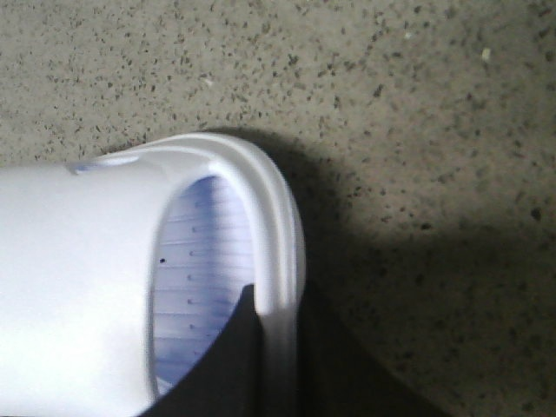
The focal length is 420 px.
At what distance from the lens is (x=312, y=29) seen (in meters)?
0.142

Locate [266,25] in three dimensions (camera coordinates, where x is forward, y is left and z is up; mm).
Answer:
(153, 5, 62)

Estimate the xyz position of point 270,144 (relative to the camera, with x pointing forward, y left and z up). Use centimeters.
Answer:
(14.9, 0.4, 1.9)

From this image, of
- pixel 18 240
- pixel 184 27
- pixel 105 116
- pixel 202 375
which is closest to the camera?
pixel 202 375

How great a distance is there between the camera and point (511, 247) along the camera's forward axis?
10.7cm

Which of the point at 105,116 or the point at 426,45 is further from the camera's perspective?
the point at 105,116

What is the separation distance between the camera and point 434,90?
11.9 cm

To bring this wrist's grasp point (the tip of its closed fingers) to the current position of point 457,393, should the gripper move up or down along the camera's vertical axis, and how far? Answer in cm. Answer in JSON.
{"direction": "down", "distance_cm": 1.9}

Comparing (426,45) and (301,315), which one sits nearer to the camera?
(301,315)

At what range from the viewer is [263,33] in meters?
0.153

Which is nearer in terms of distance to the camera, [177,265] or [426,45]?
[426,45]

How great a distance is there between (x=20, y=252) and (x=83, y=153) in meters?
0.090

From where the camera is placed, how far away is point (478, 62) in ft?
0.370

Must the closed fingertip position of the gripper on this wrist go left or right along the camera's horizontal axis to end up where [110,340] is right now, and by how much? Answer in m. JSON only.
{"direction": "left", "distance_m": 0.048}

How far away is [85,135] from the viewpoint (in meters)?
0.214

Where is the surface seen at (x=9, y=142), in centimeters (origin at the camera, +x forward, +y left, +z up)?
(25.9, 16.4, 3.5)

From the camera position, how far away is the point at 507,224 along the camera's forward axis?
0.352 ft

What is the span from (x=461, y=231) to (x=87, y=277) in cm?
10.5

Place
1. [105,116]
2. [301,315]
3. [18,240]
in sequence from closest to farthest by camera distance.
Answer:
1. [301,315]
2. [18,240]
3. [105,116]

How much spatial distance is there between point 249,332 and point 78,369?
0.218 feet

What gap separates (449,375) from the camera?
0.113 metres

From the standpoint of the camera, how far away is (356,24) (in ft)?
0.436

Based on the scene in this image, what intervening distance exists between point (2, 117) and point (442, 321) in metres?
0.276

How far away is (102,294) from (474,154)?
0.357 ft

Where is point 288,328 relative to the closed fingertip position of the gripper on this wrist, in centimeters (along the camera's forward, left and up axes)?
(-2.5, -0.1, 0.4)

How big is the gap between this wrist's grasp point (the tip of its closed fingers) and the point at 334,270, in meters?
0.025

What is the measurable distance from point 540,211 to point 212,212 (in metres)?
0.096
